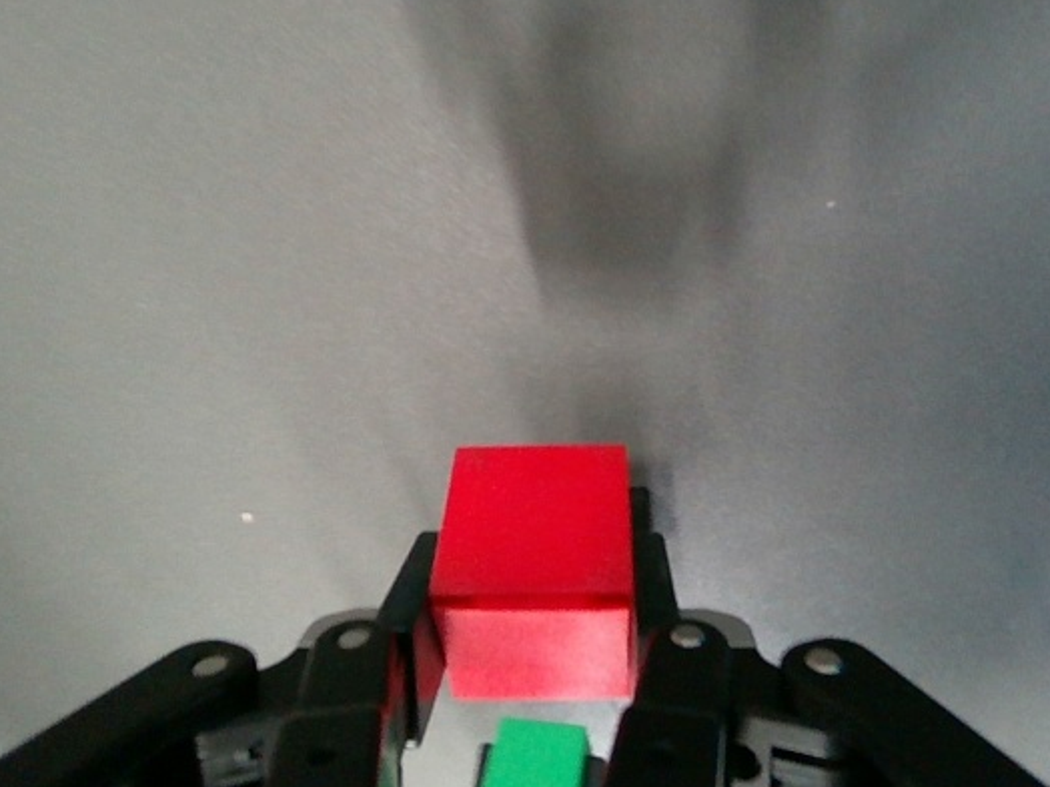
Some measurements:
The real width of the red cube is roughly 3 cm.
